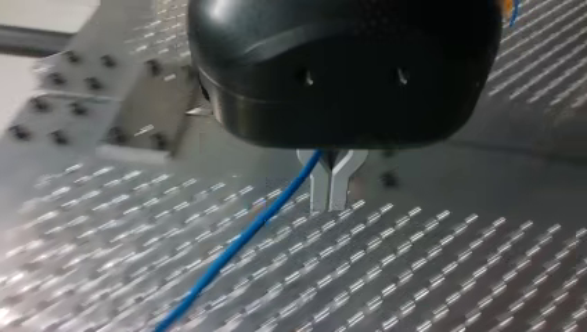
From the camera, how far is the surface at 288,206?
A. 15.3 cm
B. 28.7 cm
B.

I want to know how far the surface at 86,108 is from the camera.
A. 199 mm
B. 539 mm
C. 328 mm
C.

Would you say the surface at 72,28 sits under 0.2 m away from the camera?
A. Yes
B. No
B.

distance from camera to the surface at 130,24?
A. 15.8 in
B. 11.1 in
A.

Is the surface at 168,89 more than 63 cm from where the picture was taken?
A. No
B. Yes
A.

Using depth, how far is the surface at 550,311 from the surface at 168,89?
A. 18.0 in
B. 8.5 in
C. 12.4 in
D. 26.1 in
C.

